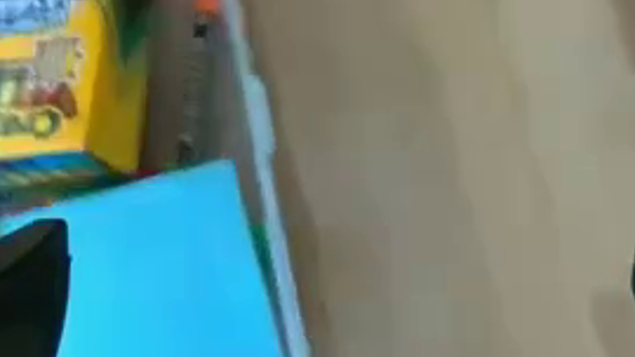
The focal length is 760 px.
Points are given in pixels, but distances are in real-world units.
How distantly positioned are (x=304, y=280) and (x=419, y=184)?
51 mm

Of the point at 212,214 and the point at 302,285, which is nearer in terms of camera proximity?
the point at 212,214

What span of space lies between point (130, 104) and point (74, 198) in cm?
3.6

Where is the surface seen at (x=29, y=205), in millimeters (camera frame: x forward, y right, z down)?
(257, -98, 9)

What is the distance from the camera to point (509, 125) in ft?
0.861

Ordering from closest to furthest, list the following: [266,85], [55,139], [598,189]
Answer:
[55,139]
[598,189]
[266,85]

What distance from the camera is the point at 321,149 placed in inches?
10.63

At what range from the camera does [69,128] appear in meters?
0.231

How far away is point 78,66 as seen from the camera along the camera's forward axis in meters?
0.238

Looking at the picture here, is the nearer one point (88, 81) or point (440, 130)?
point (88, 81)

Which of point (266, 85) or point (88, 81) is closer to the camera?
point (88, 81)

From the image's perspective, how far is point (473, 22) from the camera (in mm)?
273

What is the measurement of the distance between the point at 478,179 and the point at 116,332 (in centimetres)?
12.7

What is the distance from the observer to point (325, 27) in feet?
0.922

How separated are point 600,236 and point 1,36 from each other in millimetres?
208

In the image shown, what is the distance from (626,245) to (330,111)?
0.354 feet

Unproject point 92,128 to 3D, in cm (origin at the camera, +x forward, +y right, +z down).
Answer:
(23.3, -6.9, -1.6)

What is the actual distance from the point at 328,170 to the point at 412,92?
0.041 meters

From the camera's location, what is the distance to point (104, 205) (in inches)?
9.37

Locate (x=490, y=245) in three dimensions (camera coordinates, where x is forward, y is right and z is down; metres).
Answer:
(0.254, 0.057, 0.022)

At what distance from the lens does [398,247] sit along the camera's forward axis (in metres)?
0.258

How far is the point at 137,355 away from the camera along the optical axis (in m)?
0.228

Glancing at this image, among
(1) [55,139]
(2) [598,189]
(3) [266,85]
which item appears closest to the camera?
(1) [55,139]
